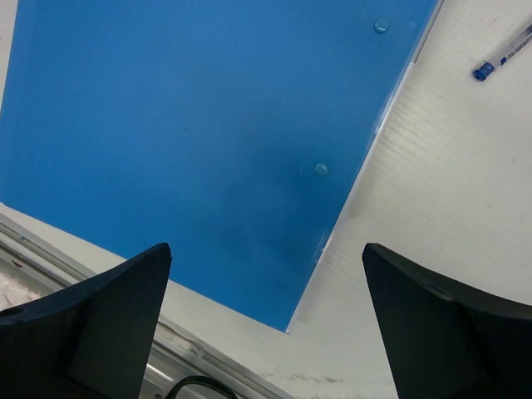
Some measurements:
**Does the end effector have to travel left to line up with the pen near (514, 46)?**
no

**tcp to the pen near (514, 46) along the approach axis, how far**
About 4.4 in.

